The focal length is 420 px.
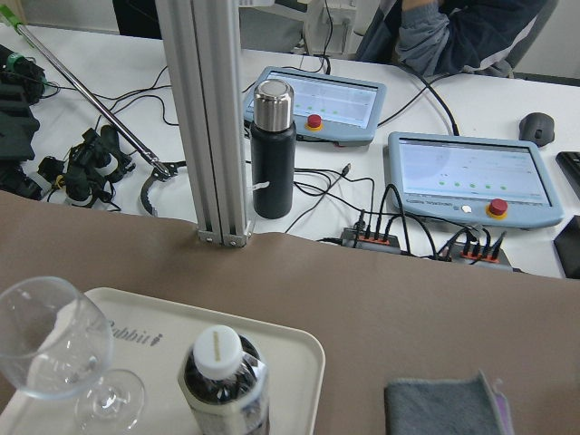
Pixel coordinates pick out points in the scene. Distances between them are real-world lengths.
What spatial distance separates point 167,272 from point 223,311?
0.313 feet

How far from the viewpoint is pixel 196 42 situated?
35.9 centimetres

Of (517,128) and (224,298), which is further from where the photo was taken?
(517,128)

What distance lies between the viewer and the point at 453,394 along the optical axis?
1.481 feet

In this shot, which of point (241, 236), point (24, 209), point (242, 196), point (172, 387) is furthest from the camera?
point (24, 209)

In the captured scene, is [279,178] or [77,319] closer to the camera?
[77,319]

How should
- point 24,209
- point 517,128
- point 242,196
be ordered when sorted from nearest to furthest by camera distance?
point 242,196, point 24,209, point 517,128

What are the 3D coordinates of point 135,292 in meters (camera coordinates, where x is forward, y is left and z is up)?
(0.524, 0.194, -0.095)

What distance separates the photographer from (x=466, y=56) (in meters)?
1.020

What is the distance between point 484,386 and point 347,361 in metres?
0.149

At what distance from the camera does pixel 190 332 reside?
492mm

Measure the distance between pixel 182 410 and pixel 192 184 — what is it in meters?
0.247

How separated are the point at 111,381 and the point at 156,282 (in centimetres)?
12.9

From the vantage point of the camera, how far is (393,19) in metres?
1.175

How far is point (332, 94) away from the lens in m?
0.951

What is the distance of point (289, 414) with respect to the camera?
1.435ft

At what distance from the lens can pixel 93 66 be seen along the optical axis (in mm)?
1048

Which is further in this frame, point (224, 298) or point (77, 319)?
point (224, 298)

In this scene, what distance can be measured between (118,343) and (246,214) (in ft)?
0.702

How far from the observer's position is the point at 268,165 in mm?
648

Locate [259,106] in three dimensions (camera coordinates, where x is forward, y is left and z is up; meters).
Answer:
(0.588, 0.044, 0.154)

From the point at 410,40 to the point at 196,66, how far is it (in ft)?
2.621

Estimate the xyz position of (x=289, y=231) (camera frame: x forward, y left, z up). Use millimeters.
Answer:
(729, 3, -27)
